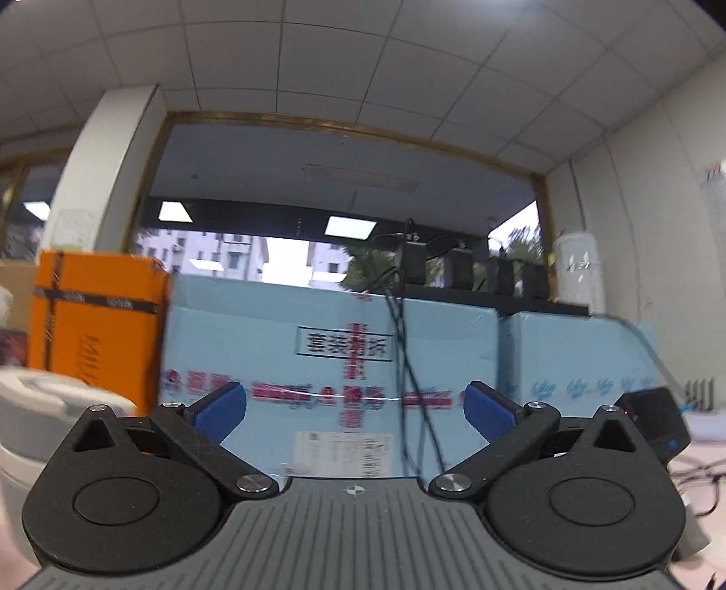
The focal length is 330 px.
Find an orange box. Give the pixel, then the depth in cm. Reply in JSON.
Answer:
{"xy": [95, 336], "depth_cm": 33.6}

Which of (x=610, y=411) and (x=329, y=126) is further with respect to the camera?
(x=329, y=126)

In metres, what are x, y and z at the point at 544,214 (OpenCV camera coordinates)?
(1.759, -0.818, 2.675)

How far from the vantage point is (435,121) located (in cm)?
224.5

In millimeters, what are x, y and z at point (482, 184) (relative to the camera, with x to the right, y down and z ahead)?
(1280, -1179, 3038)

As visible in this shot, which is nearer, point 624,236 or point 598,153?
point 624,236

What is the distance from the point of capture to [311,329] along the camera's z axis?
0.435 metres

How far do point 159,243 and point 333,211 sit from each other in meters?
2.096

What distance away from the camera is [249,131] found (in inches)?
98.33

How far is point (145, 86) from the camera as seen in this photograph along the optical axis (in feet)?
5.678

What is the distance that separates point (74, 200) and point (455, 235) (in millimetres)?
3978

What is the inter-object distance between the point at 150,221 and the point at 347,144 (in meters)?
2.377

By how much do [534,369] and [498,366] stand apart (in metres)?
0.065

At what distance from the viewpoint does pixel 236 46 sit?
1544mm

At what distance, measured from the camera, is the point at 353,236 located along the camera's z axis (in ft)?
13.296

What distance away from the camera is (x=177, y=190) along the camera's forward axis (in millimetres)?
3392

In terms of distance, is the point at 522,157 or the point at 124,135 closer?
the point at 124,135

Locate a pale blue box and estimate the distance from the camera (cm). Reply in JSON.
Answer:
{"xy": [327, 363], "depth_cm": 43.2}

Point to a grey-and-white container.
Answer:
(41, 409)

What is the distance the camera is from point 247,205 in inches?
147.24
